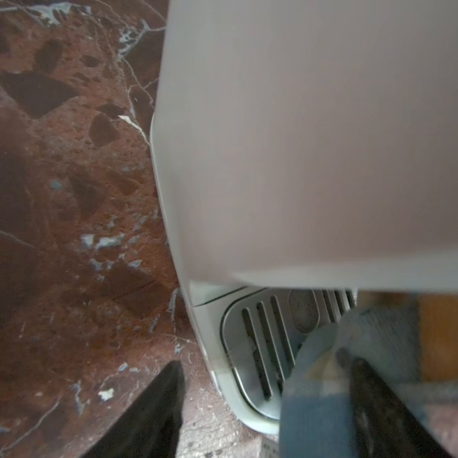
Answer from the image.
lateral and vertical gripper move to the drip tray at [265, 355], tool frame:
0.1cm left, 4.1cm down
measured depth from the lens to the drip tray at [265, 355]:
14.9cm
